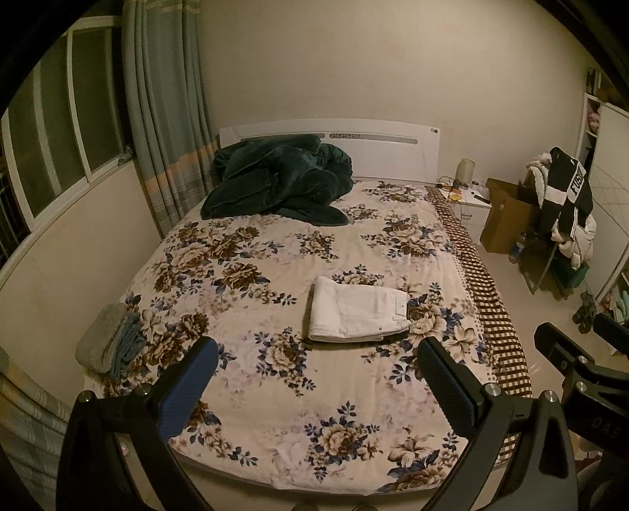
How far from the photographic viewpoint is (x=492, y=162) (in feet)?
4.999

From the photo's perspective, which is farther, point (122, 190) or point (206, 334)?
point (122, 190)

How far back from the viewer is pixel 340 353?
71.1 centimetres

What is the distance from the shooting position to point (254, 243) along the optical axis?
1.138 metres

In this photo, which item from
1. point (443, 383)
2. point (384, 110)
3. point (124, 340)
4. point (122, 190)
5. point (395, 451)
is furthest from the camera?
point (384, 110)

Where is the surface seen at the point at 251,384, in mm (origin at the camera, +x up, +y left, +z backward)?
(-352, 188, -641)

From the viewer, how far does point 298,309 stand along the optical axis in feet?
2.769

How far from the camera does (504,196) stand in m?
1.436

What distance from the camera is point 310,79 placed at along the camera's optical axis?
138.7 centimetres

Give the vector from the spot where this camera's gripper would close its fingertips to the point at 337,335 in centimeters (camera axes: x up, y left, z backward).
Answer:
(-16.7, -7.0, -55.6)

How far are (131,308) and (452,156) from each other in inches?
92.44

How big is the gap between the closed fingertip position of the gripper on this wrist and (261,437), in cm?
60.8

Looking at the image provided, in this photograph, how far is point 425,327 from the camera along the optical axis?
74.7 cm

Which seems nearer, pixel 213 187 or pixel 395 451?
pixel 395 451

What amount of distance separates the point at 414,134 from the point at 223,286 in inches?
65.90

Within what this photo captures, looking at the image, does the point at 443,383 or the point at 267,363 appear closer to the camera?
the point at 443,383

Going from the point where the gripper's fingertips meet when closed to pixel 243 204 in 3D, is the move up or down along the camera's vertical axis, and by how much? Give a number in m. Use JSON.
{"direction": "up", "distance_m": 0.392}

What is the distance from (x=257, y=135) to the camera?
1689 millimetres

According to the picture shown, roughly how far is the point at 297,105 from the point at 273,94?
8.32 inches

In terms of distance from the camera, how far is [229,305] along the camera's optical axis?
86.3 cm

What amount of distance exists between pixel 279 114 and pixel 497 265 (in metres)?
2.161

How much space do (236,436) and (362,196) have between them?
4.732ft

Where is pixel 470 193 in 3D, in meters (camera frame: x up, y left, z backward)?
(0.607, -1.289, -1.622)

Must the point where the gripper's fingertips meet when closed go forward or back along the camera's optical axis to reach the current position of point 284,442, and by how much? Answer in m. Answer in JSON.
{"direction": "forward", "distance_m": 0.392}

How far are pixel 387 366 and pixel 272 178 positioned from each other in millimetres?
1094

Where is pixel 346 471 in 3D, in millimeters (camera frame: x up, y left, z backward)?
(-532, -85, -454)

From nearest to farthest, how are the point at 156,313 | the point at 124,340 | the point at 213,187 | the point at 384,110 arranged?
the point at 124,340, the point at 156,313, the point at 384,110, the point at 213,187
